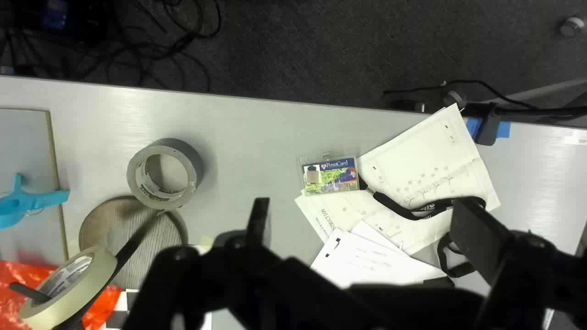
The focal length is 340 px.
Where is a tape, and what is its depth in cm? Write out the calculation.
Location: (159, 198)
Edge pixels: (139, 200), (191, 147)
Apparent size = sqrt((191 - 139)^2 + (200 - 147)^2) = 74 px
Real size: about 11.1 cm
Depth = focal length * real size / apparent size = 340 * 11.1 / 74 = 51.0 cm
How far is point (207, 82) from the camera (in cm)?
127.3
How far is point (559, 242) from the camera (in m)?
0.626
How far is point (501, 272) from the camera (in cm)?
9.3
